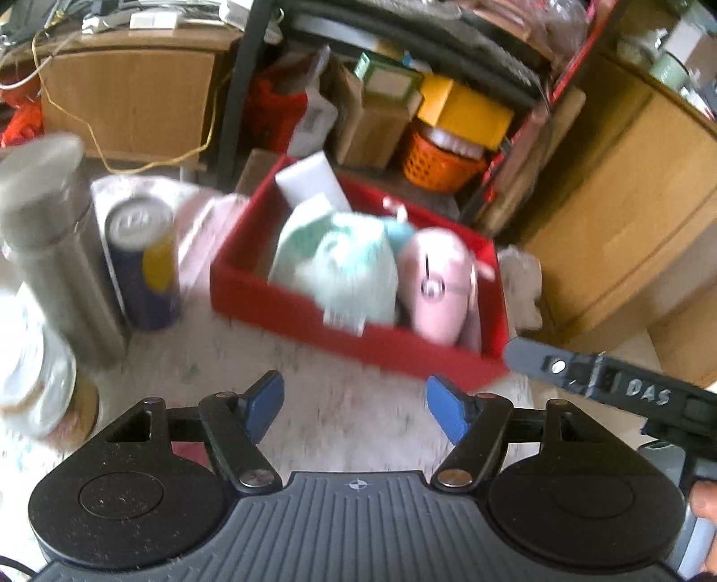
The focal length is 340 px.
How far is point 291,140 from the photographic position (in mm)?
634

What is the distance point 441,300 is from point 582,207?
656mm

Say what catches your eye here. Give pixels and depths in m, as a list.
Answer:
- tabletop (350, 417): 0.283 m
- white foam block (309, 184): 0.334 m
- red box (287, 309): 0.262 m
- orange basket (437, 164): 0.731 m
- pink plush (437, 282): 0.272 m
- mint-and-white plush (341, 264): 0.251 m

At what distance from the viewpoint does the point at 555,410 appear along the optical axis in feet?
0.272

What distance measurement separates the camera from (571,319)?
2.169ft

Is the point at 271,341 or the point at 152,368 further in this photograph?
the point at 271,341

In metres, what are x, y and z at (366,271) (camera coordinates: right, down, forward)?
(0.006, -0.023, 0.250)

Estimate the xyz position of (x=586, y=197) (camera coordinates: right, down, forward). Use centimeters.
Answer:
(55.5, -25.5, 64.6)

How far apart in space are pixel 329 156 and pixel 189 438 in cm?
73.2

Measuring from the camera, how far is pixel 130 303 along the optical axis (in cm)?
21.2

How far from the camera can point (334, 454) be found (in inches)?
10.22

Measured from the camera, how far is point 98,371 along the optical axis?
214mm

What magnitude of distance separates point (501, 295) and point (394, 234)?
13.7 centimetres

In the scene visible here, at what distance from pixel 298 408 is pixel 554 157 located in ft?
2.984

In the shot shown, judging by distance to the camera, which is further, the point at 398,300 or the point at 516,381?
the point at 516,381

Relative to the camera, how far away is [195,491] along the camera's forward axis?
0.170 feet

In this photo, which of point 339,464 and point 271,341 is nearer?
point 339,464

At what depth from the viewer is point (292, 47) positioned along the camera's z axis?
631 mm
